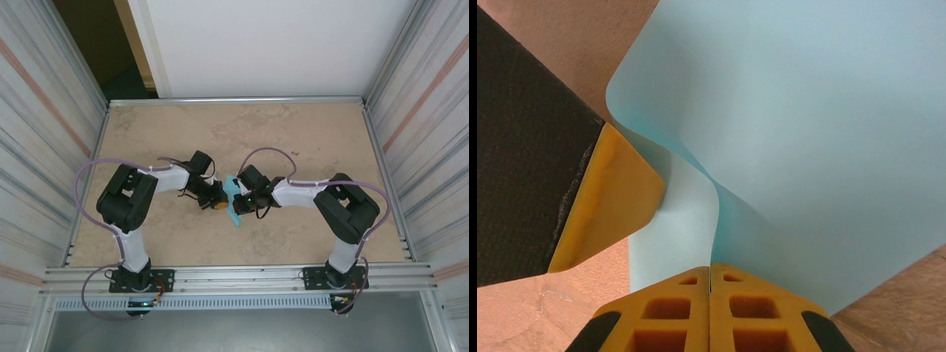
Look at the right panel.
Q: How far above or below the gripper's pointing line does the sheet located at (807,132) sit in the in-hand camera?
[a] down: 4.8 centimeters [b] up: 4.8 centimeters
A: b
Q: Find the left/right offset of the sheet located at (807,132) relative to the tips of the gripper.
[a] left: 2.6 centimeters [b] right: 2.6 centimeters
A: b
Q: How far should the end effector advance along its axis to be level with the sheet located at (807,132) in cm?
A: 0.6 centimeters
